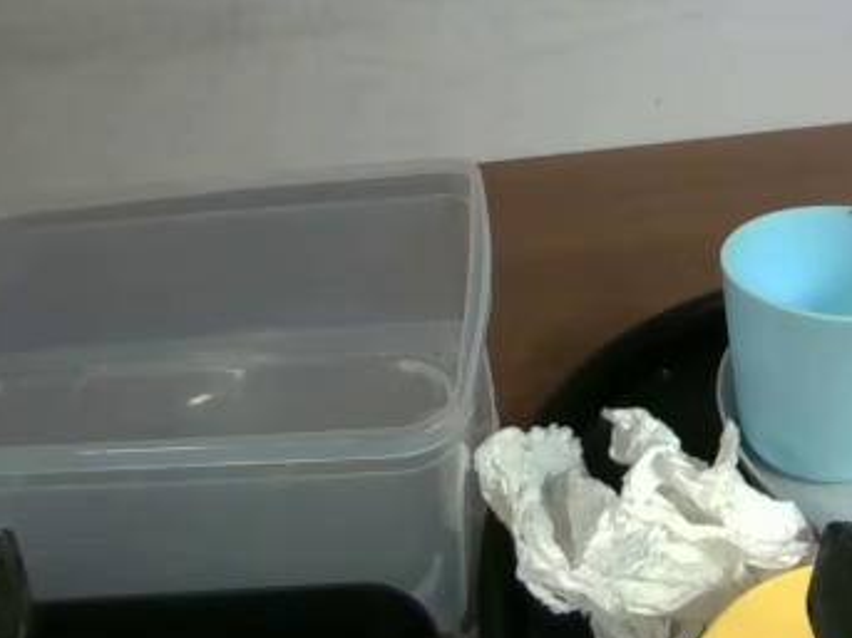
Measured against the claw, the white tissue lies right.
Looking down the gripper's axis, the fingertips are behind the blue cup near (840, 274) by twenty centimetres.
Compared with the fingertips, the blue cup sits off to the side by sixteen centimetres to the right.
